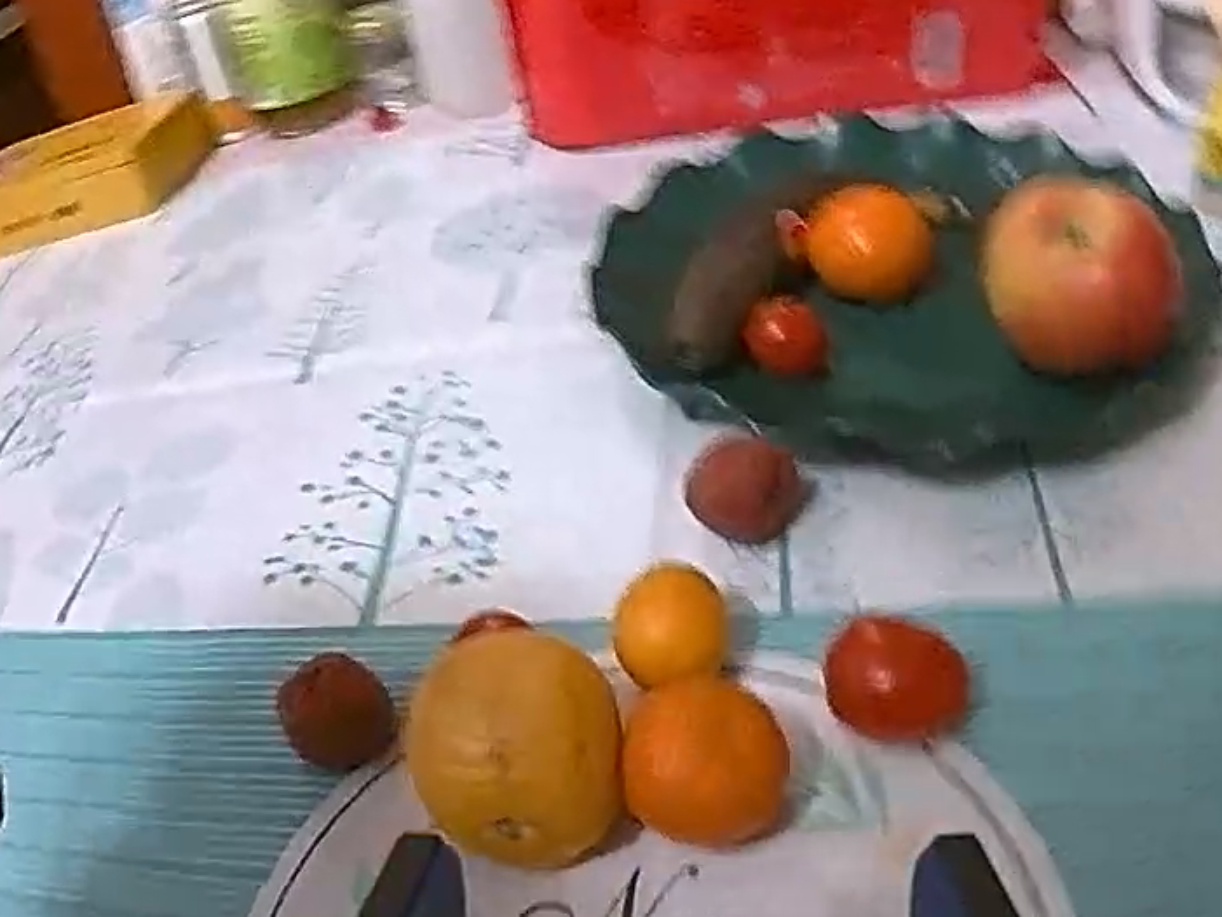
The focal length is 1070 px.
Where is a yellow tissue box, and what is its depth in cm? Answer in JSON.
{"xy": [105, 169], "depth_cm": 56.2}
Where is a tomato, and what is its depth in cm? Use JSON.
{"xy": [900, 682], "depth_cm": 25.3}
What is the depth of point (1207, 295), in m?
0.35
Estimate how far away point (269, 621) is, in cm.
32.6
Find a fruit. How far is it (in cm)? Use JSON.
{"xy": [511, 745], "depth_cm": 22.5}
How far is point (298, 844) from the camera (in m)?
0.27
